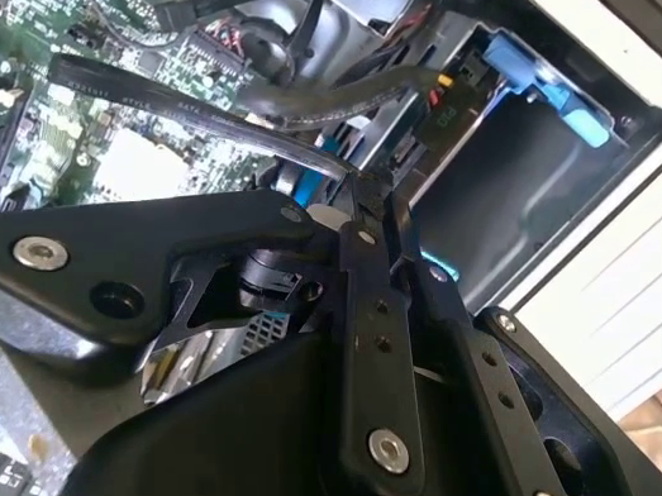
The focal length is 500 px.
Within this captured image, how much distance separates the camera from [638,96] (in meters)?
0.143

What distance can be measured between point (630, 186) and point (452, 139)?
0.060m

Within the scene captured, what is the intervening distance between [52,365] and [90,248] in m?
0.017

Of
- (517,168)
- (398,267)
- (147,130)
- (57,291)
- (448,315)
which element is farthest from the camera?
(147,130)

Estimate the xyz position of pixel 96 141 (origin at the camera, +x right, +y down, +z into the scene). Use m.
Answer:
(-0.143, -0.066, 0.310)

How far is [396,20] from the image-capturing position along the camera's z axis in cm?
19.7

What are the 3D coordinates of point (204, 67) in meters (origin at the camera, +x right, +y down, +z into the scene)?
(-0.072, -0.103, 0.285)

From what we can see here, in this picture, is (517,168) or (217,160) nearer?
(517,168)

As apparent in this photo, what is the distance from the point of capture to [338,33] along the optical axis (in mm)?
283

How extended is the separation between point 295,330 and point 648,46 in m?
0.123

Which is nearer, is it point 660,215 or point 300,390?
point 300,390

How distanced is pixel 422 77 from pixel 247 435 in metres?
0.118

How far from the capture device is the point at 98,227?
0.262ft

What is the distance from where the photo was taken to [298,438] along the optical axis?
7.0 centimetres

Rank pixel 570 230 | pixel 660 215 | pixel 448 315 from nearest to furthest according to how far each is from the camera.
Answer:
pixel 448 315 → pixel 570 230 → pixel 660 215

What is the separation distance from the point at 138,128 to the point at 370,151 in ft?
0.606

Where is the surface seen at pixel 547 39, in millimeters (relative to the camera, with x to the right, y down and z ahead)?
(66, -63, 146)

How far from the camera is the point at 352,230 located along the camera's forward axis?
11.5cm

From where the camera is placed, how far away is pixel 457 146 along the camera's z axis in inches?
6.69

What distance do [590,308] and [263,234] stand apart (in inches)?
14.02

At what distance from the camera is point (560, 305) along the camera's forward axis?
378 millimetres

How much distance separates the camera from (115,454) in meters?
0.058

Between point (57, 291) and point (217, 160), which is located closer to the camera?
point (57, 291)
